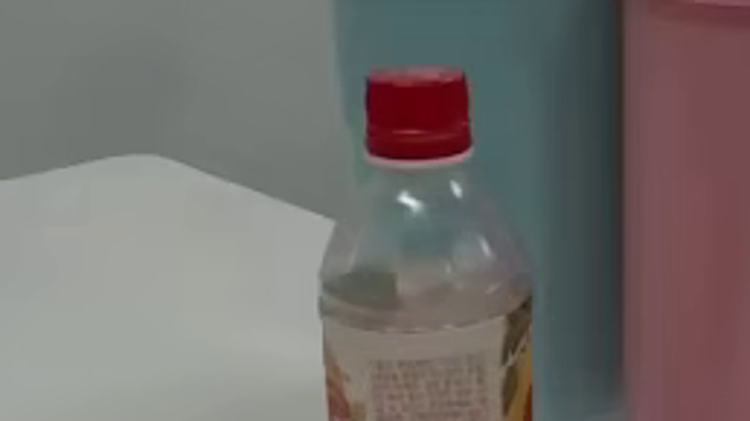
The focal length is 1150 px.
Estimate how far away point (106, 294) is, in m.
0.759
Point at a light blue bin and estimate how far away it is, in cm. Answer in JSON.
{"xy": [542, 47], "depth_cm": 46.8}
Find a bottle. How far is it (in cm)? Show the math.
Position in the image: (425, 317)
Edge pixels: (328, 388), (531, 384)
Apparent size = sqrt((531 - 328)**2 + (388 - 384)**2) = 203 px
True size ~ 6.4 cm
Depth = focal length * true size / apparent size = 1150 * 6.4 / 203 = 36.3 cm
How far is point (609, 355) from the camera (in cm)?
54.7
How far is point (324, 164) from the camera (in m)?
1.895
